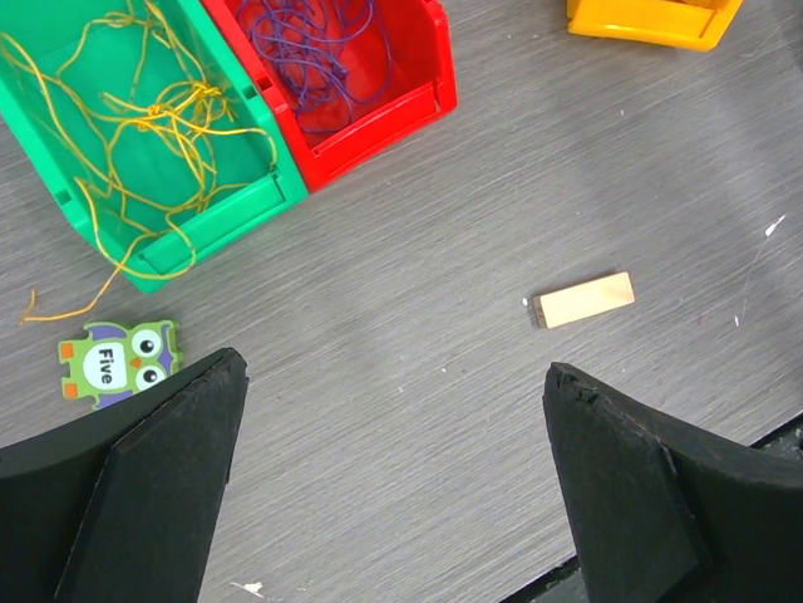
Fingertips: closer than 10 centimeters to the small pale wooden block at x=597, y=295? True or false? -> False.
